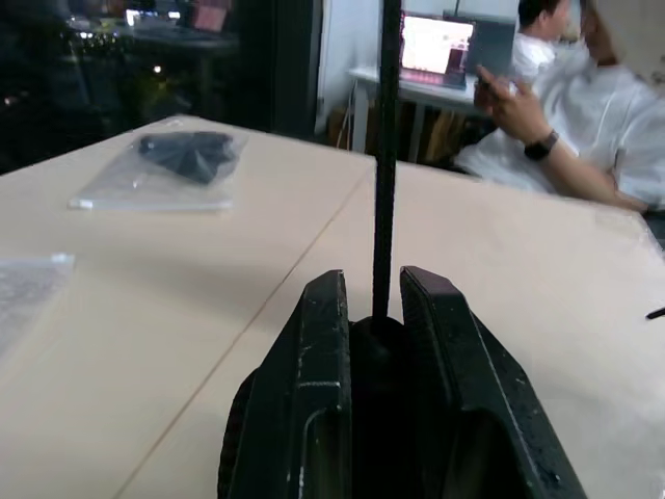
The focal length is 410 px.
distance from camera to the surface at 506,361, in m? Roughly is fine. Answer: roughly 0.07 meters
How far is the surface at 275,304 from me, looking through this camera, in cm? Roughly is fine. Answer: roughly 35 centimeters
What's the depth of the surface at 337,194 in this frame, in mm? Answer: roughly 543 millimeters
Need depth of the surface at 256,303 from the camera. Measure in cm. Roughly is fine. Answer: roughly 35 centimeters
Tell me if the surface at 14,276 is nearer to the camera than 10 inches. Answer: no
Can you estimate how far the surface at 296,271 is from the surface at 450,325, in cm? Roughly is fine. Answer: roughly 33 centimeters
